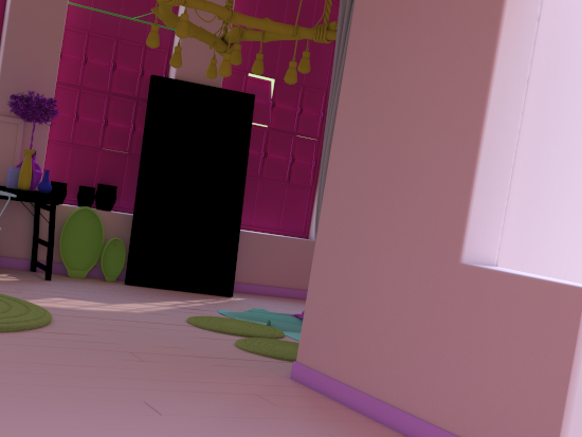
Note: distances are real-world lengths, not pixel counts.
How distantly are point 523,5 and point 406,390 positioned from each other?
2.03m

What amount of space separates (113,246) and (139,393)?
509 cm

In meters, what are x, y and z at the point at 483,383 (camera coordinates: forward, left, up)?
(4.34, -0.90, -0.77)

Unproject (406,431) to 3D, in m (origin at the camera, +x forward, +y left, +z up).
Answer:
(4.76, -0.59, -1.09)

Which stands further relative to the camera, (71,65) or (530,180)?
(71,65)

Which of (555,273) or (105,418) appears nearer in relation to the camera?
(105,418)

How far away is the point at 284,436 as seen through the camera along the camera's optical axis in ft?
14.3

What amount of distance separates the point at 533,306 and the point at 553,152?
114 centimetres

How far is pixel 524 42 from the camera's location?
15.3 ft

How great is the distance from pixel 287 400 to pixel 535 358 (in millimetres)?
1601

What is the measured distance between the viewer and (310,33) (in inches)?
288

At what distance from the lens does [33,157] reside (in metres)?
9.08

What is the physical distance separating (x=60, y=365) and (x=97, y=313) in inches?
84.9

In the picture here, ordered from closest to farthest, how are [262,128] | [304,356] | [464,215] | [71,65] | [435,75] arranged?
[464,215]
[435,75]
[304,356]
[71,65]
[262,128]

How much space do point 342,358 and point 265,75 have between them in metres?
5.95

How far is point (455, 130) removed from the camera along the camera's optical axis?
4782 millimetres

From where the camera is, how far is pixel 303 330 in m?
5.83

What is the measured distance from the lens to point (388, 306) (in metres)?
5.07

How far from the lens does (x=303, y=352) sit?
5795 millimetres

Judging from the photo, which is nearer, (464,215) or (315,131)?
(464,215)

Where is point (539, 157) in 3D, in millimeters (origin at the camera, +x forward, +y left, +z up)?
(4892, -1294, 319)

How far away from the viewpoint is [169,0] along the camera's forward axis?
6.74m

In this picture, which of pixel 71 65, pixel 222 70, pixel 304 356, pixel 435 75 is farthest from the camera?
pixel 71 65
